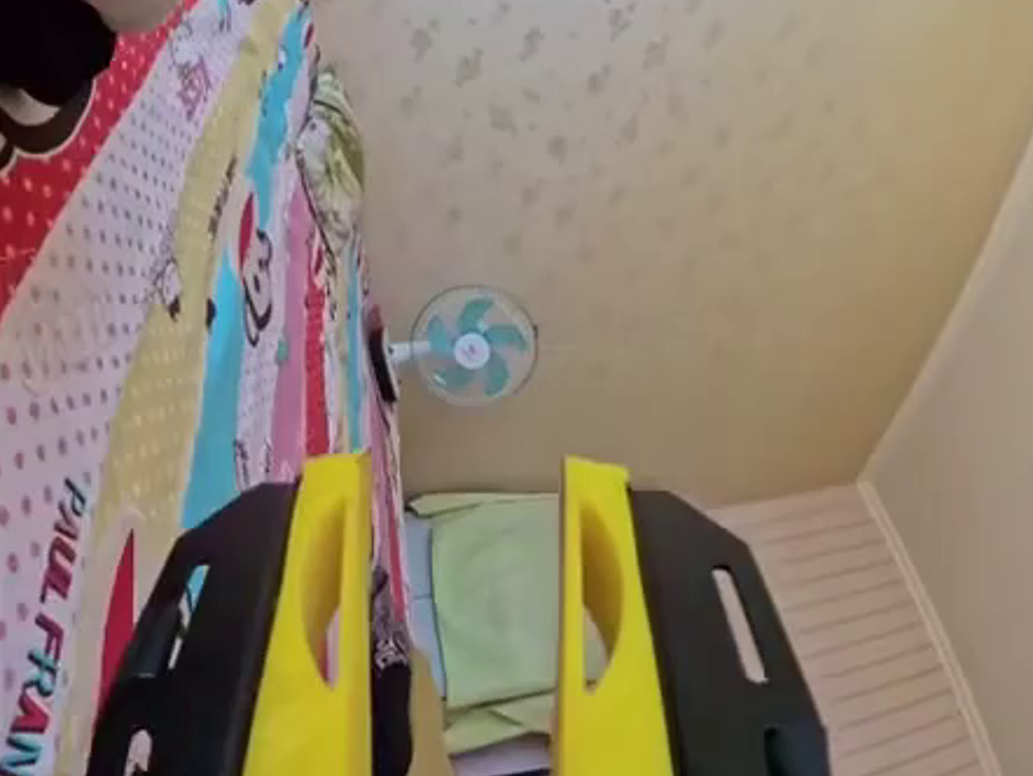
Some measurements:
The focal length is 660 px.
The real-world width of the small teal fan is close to 0.4 m.
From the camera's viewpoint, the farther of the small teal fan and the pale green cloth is the pale green cloth.
